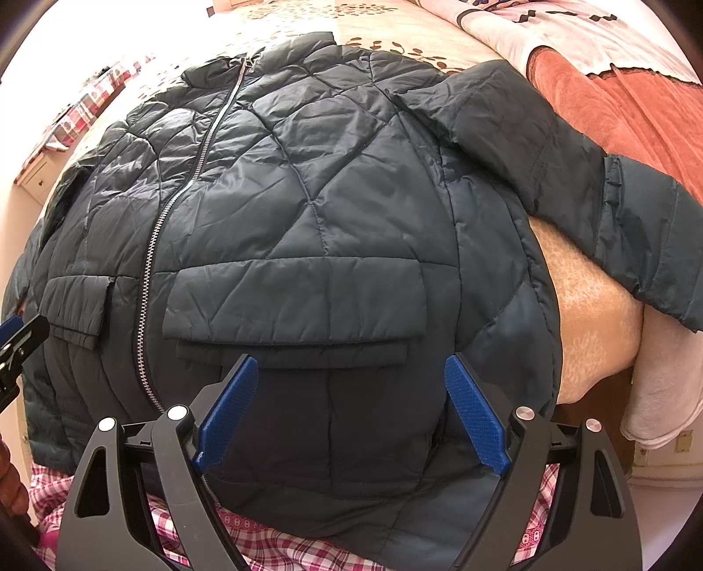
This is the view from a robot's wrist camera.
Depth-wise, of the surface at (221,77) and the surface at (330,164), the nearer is the surface at (330,164).
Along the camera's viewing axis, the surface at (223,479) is 5.7 inches out.
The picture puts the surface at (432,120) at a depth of 7.3 inches.
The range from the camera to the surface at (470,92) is 6.8 inches.
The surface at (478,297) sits 5.6 inches from the camera.
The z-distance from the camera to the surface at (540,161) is 7.4 inches.
